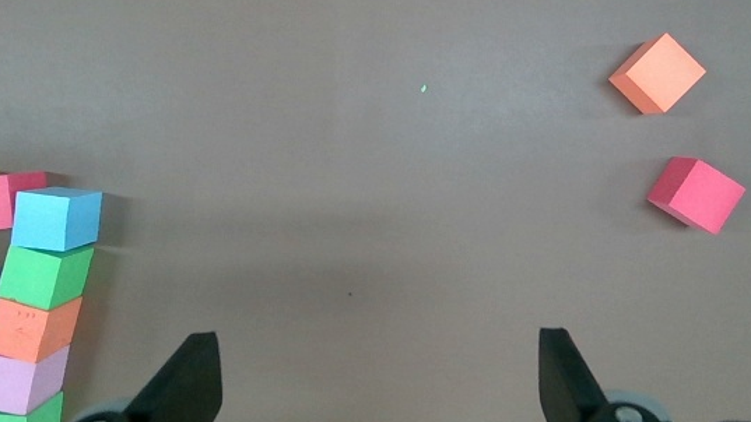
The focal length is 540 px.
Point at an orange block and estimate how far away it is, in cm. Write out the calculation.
Pixel: (659, 71)
Edges: (631, 102), (684, 48)
Span in the image = sqrt((684 - 631)**2 + (102 - 48)**2) = 76 px
Real span ~ 7.9 cm
Depth = focal length * real span / span in the image = 540 * 7.9 / 76 = 56.1 cm
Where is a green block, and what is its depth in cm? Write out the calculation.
Pixel: (44, 280)
Edges: (45, 250), (45, 309)
Span in the image = 309 - 250 = 59 px
Real span ~ 6.4 cm
Depth = focal length * real span / span in the image = 540 * 6.4 / 59 = 58.6 cm
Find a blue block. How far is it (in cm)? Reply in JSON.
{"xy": [56, 218], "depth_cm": 58.1}
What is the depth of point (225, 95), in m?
0.641
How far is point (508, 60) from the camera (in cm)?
63.6
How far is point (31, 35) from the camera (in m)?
0.643
